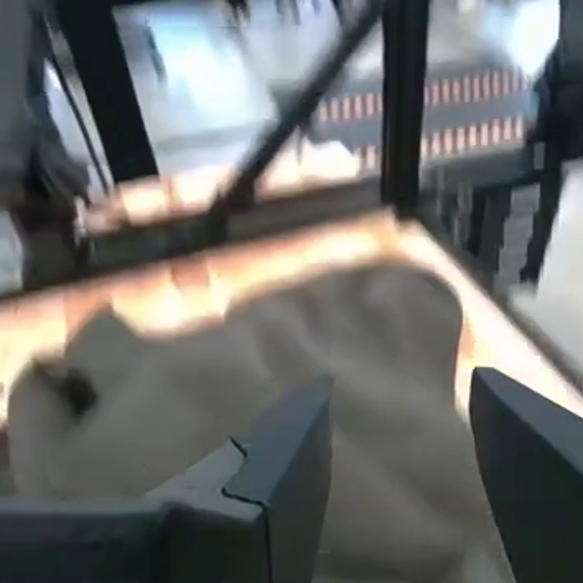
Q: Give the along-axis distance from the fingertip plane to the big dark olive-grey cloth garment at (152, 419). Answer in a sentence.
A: The approach depth from the fingertips to the big dark olive-grey cloth garment at (152, 419) is about 11.3 centimetres.
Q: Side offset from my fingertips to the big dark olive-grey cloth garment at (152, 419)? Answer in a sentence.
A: With respect to the gripper tips, the lateral displacement of the big dark olive-grey cloth garment at (152, 419) is 10.6 centimetres to the left.
